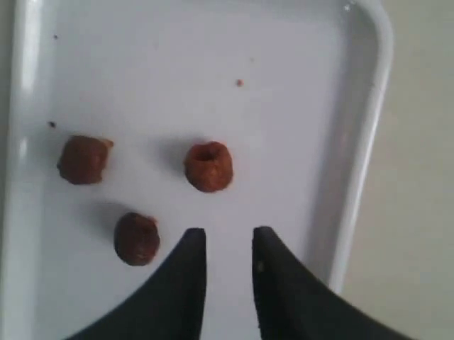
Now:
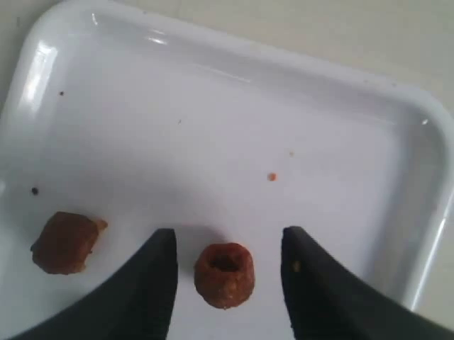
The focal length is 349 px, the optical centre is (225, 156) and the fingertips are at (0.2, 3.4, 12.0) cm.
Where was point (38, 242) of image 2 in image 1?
[61, 160]
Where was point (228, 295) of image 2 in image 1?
[211, 178]
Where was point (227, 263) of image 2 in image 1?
[208, 157]
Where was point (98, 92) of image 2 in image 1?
[85, 31]
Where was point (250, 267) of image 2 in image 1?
[227, 157]
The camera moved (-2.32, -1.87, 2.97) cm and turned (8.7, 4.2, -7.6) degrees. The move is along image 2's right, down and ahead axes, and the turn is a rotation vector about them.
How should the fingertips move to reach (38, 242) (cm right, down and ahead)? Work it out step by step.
In image 1: (61, 160)
Lens distortion: small
Without the rotation = (61, 160) rotated by (-8.7, -4.2, 7.6) degrees = (24, 190)
Disparity in y = 190 - 242 = -52 px
Pixels from centre = 190 - 156 = 34 px
Depth = (focal length · move down - pixels from centre · move ahead) / disparity = (349 · (-1.87) - 34 · 2.97) / (-52) = (-652.63 - 100.98) / (-52) = -753.61 / (-52) = 14.5 cm
Right of the camera = (x - centre x) · depth / focal length = (38 - 225) · 14.5 / 349 = -7.8 cm
Down from the camera = (y - centre y) · depth / focal length = (242 - 156) · 14.5 / 349 = 3.6 cm
From the fingertips = (right, down, depth) - fingertips = (-7.8, 3.6, 14.5) - (0.2, 3.4, 12.0) = (-8.0, 0.2, 2.5) cm
Between the fingers? no
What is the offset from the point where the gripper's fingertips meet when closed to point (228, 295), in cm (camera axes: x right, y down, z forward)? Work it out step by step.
In image 1: (211, 178)
Lens distortion: small
Without the rotation = (211, 178) rotated by (-8.7, -4.2, 7.6) degrees = (178, 228)
Disparity in y = 228 - 295 = -67 px
Pixels from centre = 228 - 156 = 72 px
Depth = (focal length · move down - pixels from centre · move ahead) / disparity = (349 · (-1.87) - 72 · 2.97) / (-67) = (-652.63 - 213.84) / (-67) = -866.47 / (-67) = 12.9 cm
Right of the camera = (x - centre x) · depth / focal length = (228 - 225) · 12.9 / 349 = 0.1 cm
Down from the camera = (y - centre y) · depth / focal length = (295 - 156) · 12.9 / 349 = 5.1 cm
From the fingertips = (right, down, depth) - fingertips = (0.1, 5.1, 12.9) - (0.2, 3.4, 12.0) = (-0.1, 1.7, 0.9) cm
Between the fingers? no
